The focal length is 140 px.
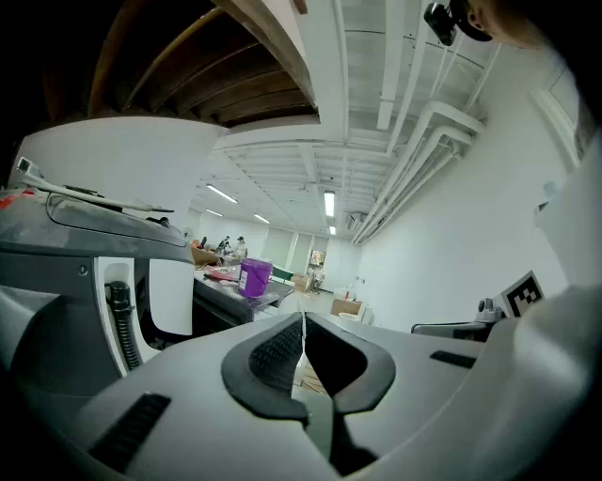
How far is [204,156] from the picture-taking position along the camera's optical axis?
4.661ft

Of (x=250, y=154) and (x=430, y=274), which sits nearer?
(x=430, y=274)

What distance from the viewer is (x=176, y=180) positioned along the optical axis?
3.865 ft

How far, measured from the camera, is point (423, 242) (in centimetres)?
138.2

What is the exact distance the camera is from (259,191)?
3.666 meters

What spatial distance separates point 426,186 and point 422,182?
0.238 metres

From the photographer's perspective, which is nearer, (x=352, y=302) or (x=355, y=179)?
(x=355, y=179)

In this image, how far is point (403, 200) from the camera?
1.832 m

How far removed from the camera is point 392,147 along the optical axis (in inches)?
41.92

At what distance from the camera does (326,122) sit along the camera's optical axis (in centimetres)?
111.4

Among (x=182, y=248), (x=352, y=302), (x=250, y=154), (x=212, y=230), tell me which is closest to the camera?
(x=182, y=248)

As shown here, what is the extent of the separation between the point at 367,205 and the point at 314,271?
3.081 metres

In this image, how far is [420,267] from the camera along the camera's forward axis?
1347mm

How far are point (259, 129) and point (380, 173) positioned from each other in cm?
184.2

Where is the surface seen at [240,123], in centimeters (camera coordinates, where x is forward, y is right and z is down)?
(147.1, -79.4, -159.6)

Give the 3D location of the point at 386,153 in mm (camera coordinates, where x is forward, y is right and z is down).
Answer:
(1170, 873, -913)

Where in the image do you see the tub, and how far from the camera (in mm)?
(255, 278), 626 mm

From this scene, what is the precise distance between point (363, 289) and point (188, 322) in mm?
4148
